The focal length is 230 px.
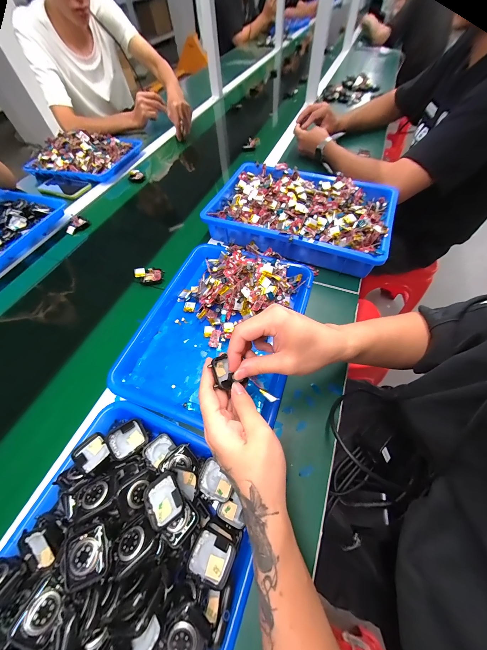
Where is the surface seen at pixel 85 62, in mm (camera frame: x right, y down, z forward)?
(-568, -942, 831)

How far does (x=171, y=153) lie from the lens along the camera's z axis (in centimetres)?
91.1

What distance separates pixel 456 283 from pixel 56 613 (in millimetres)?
1946

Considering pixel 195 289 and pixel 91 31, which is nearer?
pixel 195 289

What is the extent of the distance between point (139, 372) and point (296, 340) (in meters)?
0.262

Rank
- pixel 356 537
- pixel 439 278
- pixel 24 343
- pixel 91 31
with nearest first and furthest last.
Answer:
pixel 356 537
pixel 91 31
pixel 24 343
pixel 439 278

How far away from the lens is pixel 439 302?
147.9 centimetres

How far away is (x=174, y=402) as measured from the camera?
33.8 centimetres

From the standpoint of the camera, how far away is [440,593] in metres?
0.223

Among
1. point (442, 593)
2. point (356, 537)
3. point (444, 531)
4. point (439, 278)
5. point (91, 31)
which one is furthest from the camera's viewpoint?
point (439, 278)

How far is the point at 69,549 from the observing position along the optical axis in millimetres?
210

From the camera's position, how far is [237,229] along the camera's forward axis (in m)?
0.471

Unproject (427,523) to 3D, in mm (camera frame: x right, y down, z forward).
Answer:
(211, 228, 267)

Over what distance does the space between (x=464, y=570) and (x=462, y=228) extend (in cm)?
82.4

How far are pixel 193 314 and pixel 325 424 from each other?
27.5 centimetres

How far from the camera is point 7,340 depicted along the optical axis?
1.028 m

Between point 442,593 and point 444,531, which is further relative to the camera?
point 444,531

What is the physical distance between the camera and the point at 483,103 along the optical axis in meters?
0.431

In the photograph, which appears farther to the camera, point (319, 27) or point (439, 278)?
point (439, 278)

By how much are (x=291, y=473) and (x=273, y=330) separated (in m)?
0.202

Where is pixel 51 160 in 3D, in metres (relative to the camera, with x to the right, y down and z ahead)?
(-0.588, -0.505, 0.710)

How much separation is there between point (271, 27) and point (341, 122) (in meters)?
1.588

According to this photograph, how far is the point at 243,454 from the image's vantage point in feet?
0.666
